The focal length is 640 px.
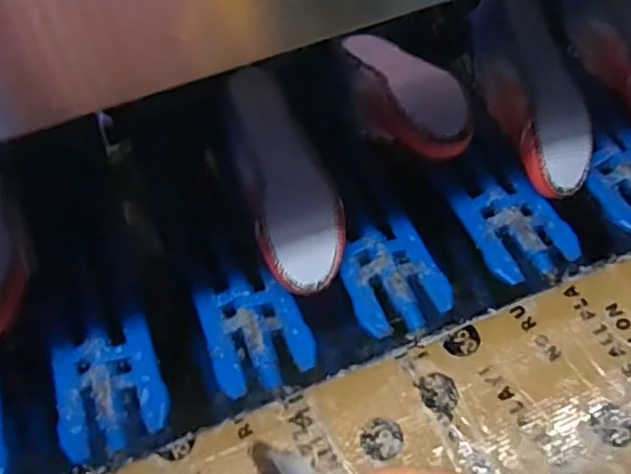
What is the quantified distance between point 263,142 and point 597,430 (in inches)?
15.58

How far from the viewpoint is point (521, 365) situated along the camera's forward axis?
20.82 inches

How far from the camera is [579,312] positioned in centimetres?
55.2

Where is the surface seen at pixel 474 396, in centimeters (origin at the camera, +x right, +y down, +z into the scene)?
(13.3, 13.1, 51.9)

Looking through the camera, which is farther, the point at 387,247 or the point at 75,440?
the point at 387,247

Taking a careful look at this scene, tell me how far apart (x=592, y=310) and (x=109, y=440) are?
0.439 m

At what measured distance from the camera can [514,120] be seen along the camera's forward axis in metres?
0.667

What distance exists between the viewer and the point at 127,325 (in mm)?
637

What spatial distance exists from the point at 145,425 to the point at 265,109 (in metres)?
0.317

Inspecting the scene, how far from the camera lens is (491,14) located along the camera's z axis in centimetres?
70.2

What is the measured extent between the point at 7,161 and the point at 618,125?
67.1 centimetres

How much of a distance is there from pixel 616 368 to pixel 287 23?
49.9cm

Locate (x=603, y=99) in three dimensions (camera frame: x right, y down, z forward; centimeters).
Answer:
(33.8, -16.2, 72.3)

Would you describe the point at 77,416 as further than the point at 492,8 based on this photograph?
No

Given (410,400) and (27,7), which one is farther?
(27,7)

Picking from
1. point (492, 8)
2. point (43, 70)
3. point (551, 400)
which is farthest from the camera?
point (492, 8)

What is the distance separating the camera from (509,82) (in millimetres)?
677

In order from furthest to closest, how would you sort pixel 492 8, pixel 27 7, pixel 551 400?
1. pixel 492 8
2. pixel 27 7
3. pixel 551 400

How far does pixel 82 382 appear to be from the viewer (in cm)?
60.4

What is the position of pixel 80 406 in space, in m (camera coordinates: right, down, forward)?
(-0.210, 0.153, 0.597)

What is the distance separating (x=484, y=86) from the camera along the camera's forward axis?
0.718 m

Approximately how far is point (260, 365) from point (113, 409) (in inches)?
5.23

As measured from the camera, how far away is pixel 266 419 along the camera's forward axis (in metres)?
0.529
